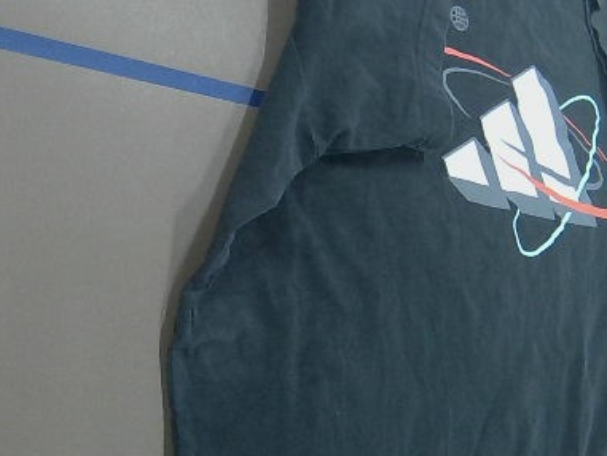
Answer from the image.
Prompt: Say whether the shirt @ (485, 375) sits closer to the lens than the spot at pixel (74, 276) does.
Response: no

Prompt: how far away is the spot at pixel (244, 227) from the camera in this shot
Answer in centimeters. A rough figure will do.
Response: Roughly 37 centimeters from the viewpoint.

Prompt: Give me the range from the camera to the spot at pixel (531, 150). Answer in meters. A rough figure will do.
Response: Estimated at 0.53 meters.

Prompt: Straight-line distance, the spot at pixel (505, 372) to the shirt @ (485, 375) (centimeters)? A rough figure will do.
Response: Approximately 2 centimeters.

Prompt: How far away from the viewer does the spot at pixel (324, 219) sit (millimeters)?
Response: Depth: 404 millimeters.

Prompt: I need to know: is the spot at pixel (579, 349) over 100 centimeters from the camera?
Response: no

